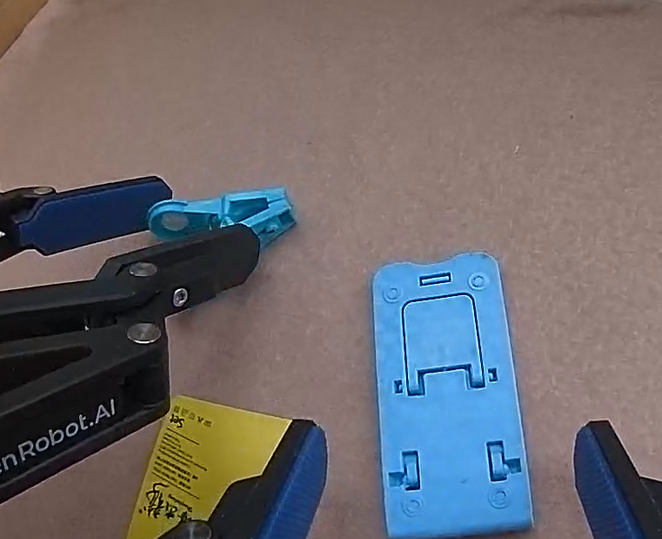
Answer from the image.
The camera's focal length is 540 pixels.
(1) Determine whether the spot at pixel (468, 140) is located at a distance greater than 100 millimeters from the camera. (Y/N)
Solution: Y
(2) What's the distance from my viewpoint to the blue phone stand at (450, 401) in mm? Just the number.
Solution: 131
(3) how much farther is the spot at pixel (113, 135) compared to the spot at pixel (410, 466)
Use mm. Just the number.
Solution: 109
